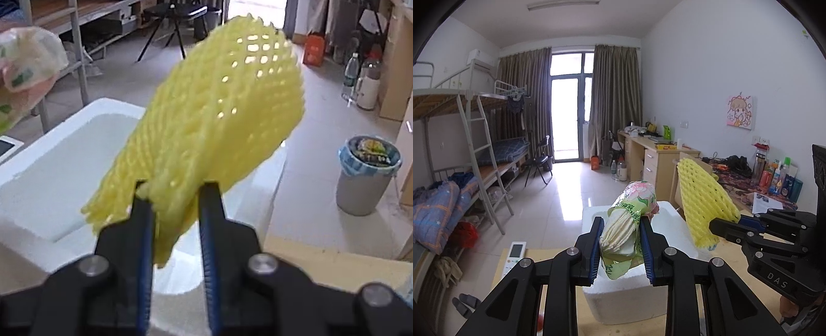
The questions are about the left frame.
the sleeve @ (217, 100) z-depth:
0.12 m
excess range of the spot at pixel (384, 130) relative to the spot at pixel (385, 206):
0.57 m
range delta the box @ (28, 205) minus the spot at pixel (199, 82):
0.12 m
